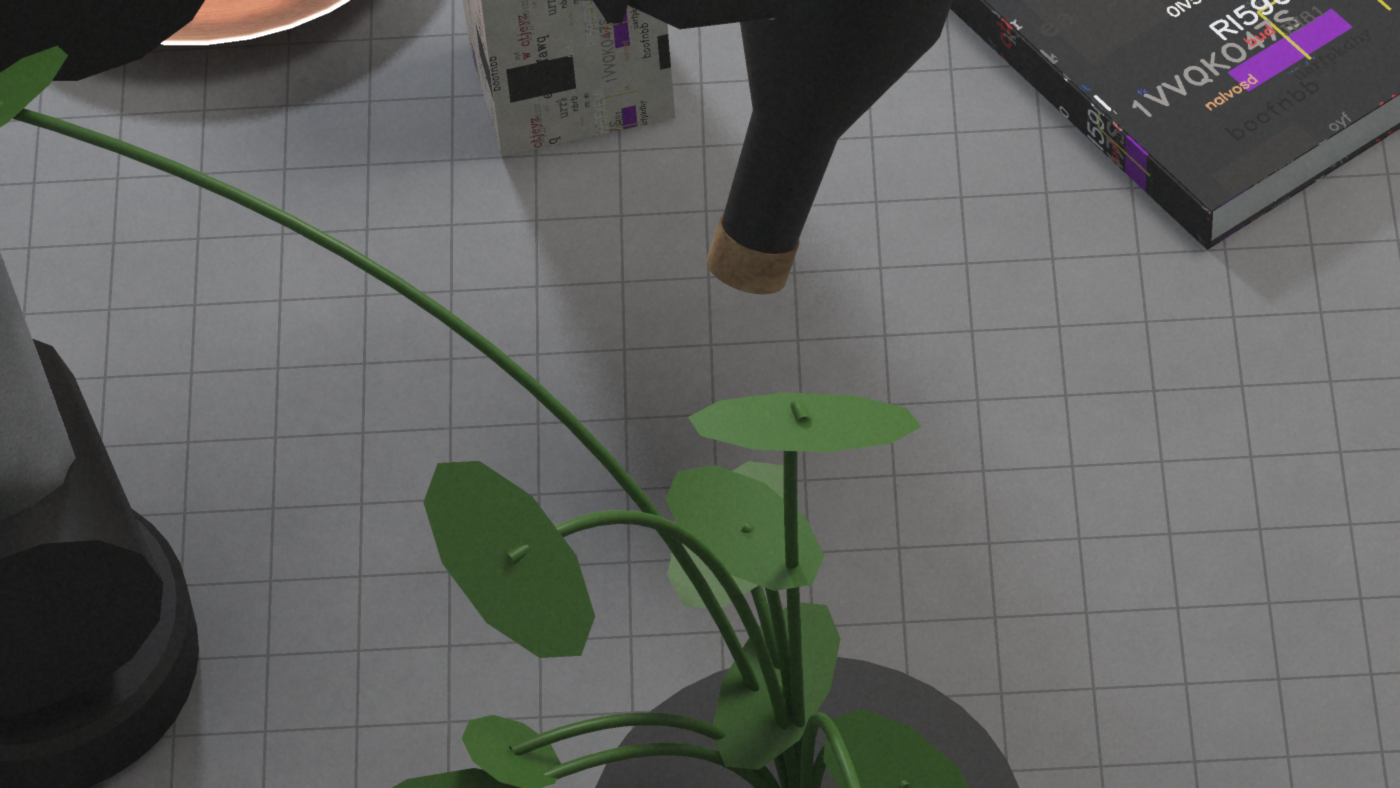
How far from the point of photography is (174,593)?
170.9cm

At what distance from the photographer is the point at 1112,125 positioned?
6.039ft

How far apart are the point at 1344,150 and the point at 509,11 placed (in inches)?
13.19

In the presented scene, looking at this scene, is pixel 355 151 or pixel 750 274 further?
pixel 355 151

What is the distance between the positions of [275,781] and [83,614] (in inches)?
4.25

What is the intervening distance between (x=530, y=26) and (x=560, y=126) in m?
0.063

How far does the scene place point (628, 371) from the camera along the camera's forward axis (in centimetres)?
180.6

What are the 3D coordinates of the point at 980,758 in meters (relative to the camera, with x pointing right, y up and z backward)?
(0.092, -0.120, -1.535)

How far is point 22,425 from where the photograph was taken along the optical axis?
1.584 m

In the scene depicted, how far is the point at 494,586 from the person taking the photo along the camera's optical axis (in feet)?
4.223

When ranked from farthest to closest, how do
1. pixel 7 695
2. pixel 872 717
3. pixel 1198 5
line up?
1. pixel 1198 5
2. pixel 7 695
3. pixel 872 717

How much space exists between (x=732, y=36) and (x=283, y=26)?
18.3cm

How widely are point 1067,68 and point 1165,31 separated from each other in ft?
0.144

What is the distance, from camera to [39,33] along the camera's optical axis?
1.448m

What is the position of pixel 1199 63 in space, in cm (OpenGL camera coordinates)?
(19.9, 13.1, -185.5)

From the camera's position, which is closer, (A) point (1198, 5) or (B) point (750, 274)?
(B) point (750, 274)

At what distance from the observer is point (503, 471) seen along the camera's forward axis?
177.9 cm

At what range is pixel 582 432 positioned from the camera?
138.2 centimetres

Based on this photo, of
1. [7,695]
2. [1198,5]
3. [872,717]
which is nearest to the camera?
[872,717]

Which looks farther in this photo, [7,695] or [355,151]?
[355,151]

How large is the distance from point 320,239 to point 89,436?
12.79 inches

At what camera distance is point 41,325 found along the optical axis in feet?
6.018

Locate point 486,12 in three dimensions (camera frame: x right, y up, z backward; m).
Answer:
(-0.083, 0.148, -1.806)
